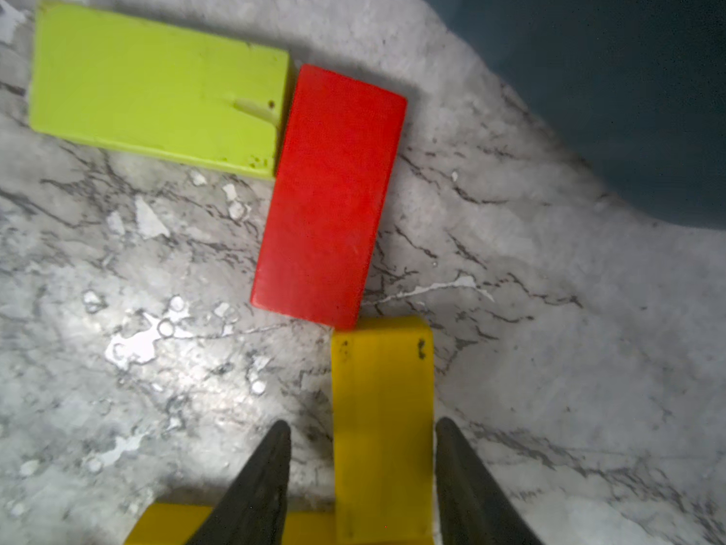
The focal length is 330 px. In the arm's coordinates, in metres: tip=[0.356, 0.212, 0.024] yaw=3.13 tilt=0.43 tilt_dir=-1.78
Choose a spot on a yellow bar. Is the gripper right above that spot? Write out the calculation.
Yellow bar: at (381, 376)
Where the gripper would land: (366, 442)
Gap right in the image ≈ 0.004 m
Gap up in the image ≈ 0.019 m
Image right, in the arm's axes = (cos(yaw), sin(yaw)) = (cos(3.13), sin(3.13)) = (-1.000, 0.012)
Image up, in the arm's axes = (-sin(yaw), cos(yaw)) = (-0.012, -1.000)
Move = gap right × image right + gap up × image up = 0.004 × (-1.000, 0.012) + 0.019 × (-0.012, -1.000) = (-0.004, -0.019) m
Target = tip + move = (0.356, 0.212) + (-0.004, -0.019) = (0.352, 0.193) m
Distance to move = √((-0.004)² + (-0.019)²) = 0.019 m
Lined up (within 0.02 m)? 0.019 < 0.02, so yes
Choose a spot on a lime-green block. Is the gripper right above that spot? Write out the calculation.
Lime-green block: at (157, 89)
Where the gripper would land: (366, 442)
Gap right in the image ≈ -0.054 m
Gap up in the image ≈ 0.090 m
Image right, in the arm's axes = (cos(yaw), sin(yaw)) = (cos(3.13), sin(3.13)) = (-1.000, 0.012)
Image up, in the arm's axes = (-sin(yaw), cos(yaw)) = (-0.012, -1.000)
Move = gap right × image right + gap up × image up = -0.054 × (-1.000, 0.012) + 0.090 × (-0.012, -1.000) = (0.053, -0.091) m
Target = tip + move = (0.356, 0.212) + (0.053, -0.091) = (0.409, 0.121) m
Distance to move = √(0.053² + (-0.091)²) = 0.105 m
Lined up (within 0.02 m)? 0.105 ≥ 0.02, so no
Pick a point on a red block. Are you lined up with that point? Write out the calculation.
Red block: at (329, 196)
Where the gripper would land: (366, 442)
Gap right in the image ≈ -0.011 m
Gap up in the image ≈ 0.066 m
Image right, in the arm's axes = (cos(yaw), sin(yaw)) = (cos(3.13), sin(3.13)) = (-1.000, 0.012)
Image up, in the arm's axes = (-sin(yaw), cos(yaw)) = (-0.012, -1.000)
Move = gap right × image right + gap up × image up = -0.011 × (-1.000, 0.012) + 0.066 × (-0.012, -1.000) = (0.010, -0.066) m
Target = tip + move = (0.356, 0.212) + (0.010, -0.066) = (0.366, 0.146) m
Distance to move = √(0.010² + (-0.066)²) = 0.067 m
Lined up (within 0.02 m)? 0.067 ≥ 0.02, so no
